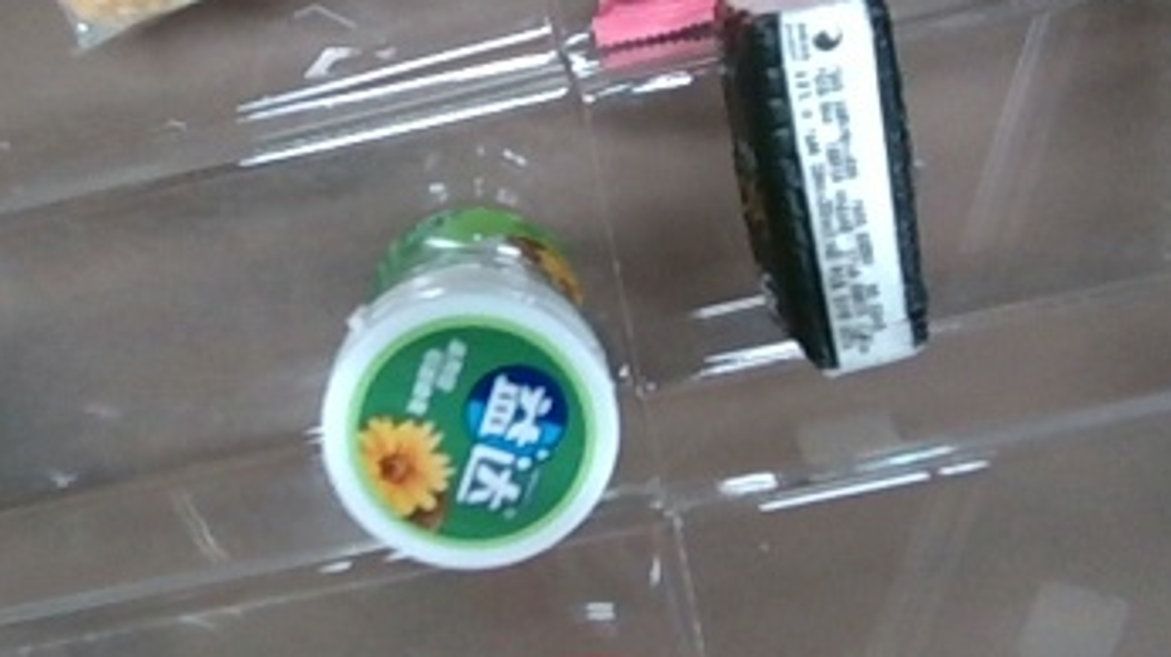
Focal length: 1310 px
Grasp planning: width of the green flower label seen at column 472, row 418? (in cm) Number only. 4.2
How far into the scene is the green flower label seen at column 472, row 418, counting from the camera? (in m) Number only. 0.238
